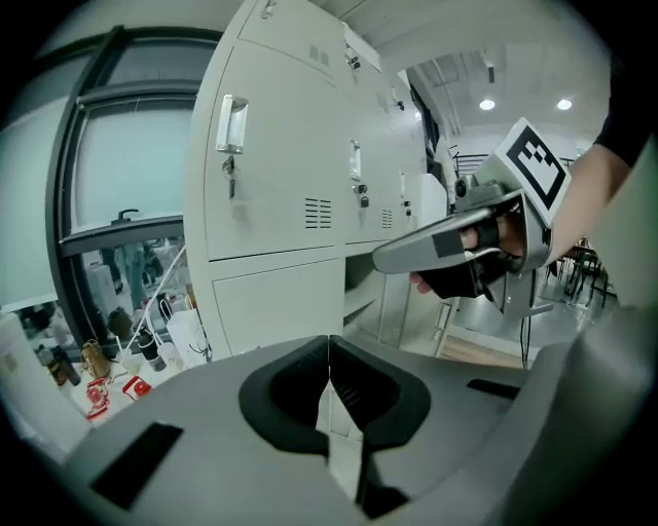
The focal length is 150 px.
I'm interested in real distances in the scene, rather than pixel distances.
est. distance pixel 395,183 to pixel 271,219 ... 48.7 cm
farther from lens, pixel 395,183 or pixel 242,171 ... Pixel 395,183
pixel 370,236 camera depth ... 46.3 cm
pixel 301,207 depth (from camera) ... 29.5 cm
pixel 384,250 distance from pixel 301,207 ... 21.6 cm
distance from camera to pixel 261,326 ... 27.9 cm
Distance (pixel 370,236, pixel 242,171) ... 37.4 cm
